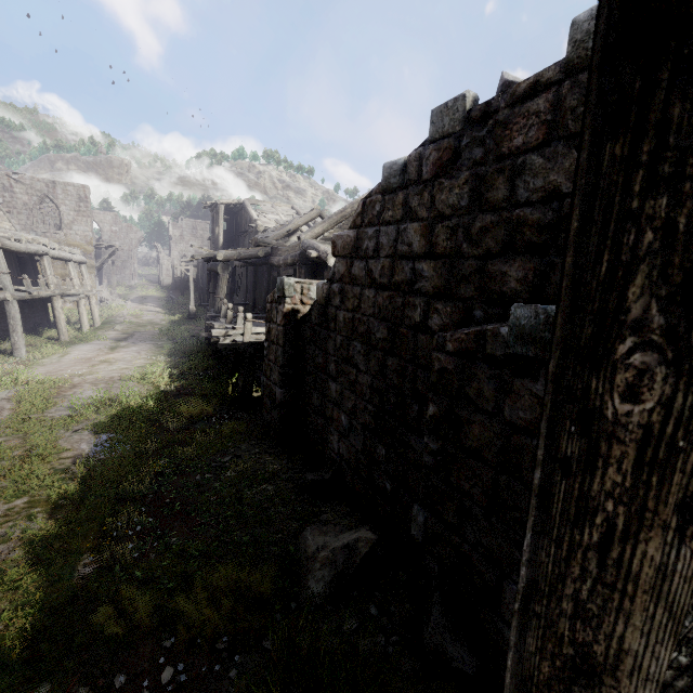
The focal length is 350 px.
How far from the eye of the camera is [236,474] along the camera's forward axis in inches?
239

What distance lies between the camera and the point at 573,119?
250 centimetres

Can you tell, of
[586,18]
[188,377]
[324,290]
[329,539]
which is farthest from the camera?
[188,377]

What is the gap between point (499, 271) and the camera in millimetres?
3105

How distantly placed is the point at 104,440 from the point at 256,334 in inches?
230

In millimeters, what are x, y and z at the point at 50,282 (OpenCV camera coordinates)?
(-15972, -3475, 18688)

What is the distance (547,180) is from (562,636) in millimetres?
2957

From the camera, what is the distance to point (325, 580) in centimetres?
396

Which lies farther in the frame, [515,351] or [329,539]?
[329,539]

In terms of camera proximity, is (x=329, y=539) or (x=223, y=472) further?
(x=223, y=472)

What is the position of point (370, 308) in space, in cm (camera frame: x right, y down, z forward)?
(35, -55, 492)

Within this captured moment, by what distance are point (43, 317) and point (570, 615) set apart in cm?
2959

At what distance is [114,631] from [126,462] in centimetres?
354

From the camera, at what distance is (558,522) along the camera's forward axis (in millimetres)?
674

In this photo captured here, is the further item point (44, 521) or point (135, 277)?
point (135, 277)

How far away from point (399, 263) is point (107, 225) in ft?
204

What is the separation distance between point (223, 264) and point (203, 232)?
49353 mm

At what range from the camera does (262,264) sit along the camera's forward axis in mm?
17188

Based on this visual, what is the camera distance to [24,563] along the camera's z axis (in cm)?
389

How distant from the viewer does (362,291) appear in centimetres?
509

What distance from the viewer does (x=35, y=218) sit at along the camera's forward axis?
97.9 feet

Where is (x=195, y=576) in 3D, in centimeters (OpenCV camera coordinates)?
(-175, 267, 402)

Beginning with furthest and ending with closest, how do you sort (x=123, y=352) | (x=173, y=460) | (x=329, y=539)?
(x=123, y=352), (x=173, y=460), (x=329, y=539)
